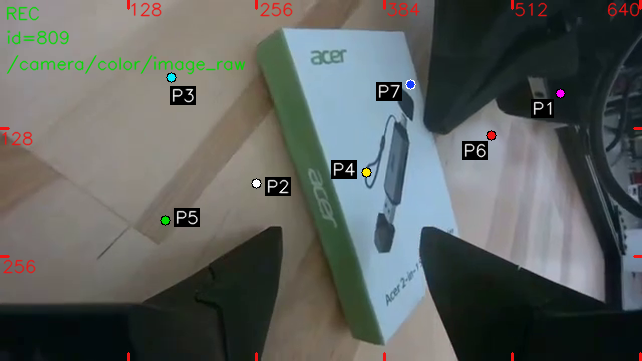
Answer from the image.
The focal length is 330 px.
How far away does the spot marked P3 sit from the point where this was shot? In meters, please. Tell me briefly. Somewhere near 0.086 m.
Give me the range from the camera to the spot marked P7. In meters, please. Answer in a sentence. I'd estimate 0.144 m.
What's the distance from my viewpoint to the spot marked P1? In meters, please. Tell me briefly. 0.196 m.
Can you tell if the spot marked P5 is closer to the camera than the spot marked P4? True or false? true
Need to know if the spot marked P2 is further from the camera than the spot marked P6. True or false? false
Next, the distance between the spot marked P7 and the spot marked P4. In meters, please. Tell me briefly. 0.054 m or so.
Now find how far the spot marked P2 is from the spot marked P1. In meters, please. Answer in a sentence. It's about 0.197 m.
